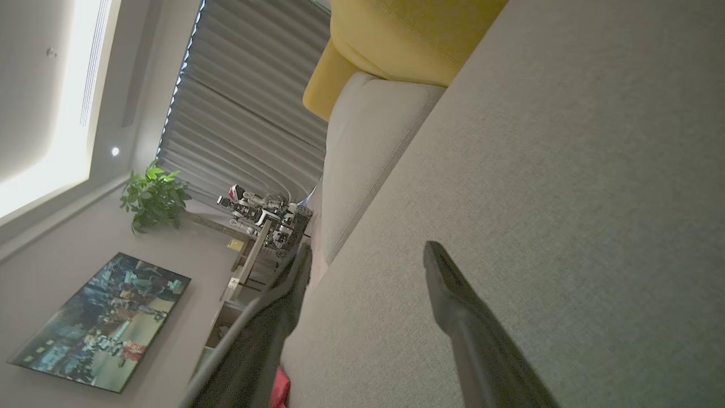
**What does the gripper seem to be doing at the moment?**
It is held open over a grey sofa-like surface with nothing between its fingers.

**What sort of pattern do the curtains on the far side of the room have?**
Vertical folds or pleats

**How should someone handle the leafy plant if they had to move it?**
Gently, without crushing the leaves

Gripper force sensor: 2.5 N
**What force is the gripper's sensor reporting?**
The gripper's force sensor is reporting 2.5 N.

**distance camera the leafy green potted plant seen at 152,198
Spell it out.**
two hundred eighty-four centimetres

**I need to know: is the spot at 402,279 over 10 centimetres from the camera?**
yes

